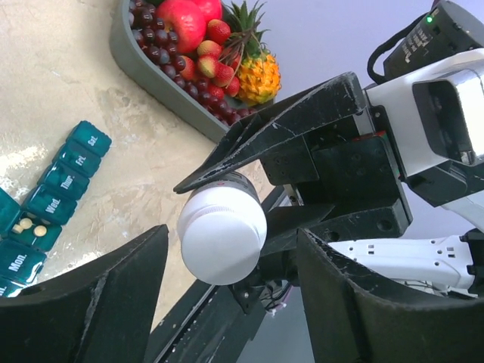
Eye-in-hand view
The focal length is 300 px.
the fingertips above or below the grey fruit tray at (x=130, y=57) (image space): below
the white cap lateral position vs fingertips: 0.3 cm left
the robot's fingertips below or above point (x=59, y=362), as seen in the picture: above
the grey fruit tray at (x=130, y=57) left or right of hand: left
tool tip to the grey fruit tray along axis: 28.7 cm
